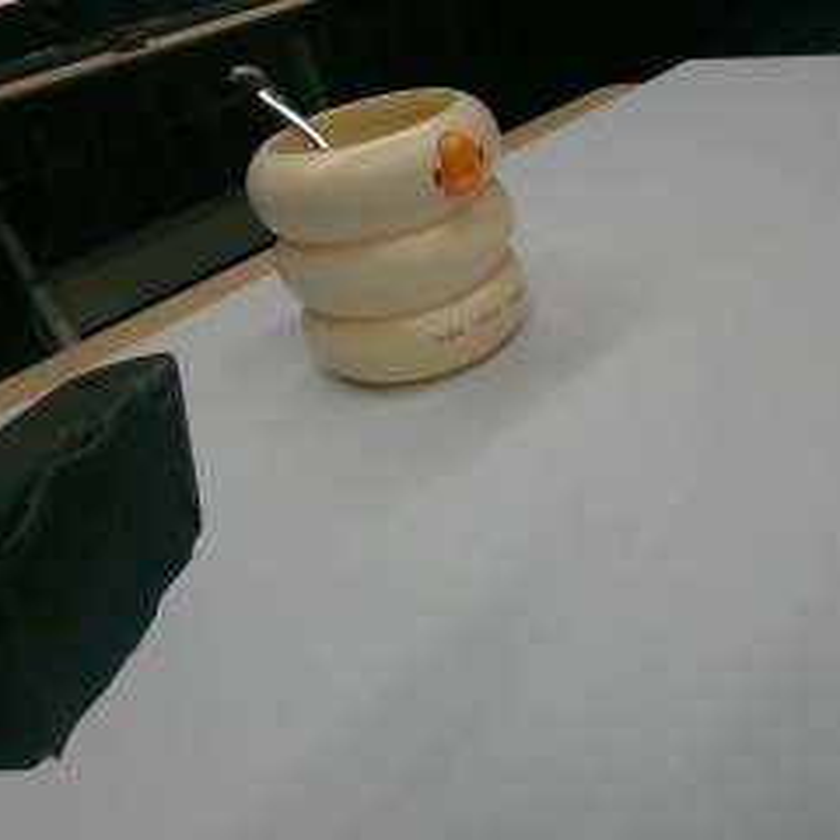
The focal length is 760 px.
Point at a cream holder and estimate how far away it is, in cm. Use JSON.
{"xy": [386, 208], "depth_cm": 27.0}
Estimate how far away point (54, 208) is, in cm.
160.7
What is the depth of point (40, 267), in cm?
159.0
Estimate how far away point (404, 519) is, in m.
0.25
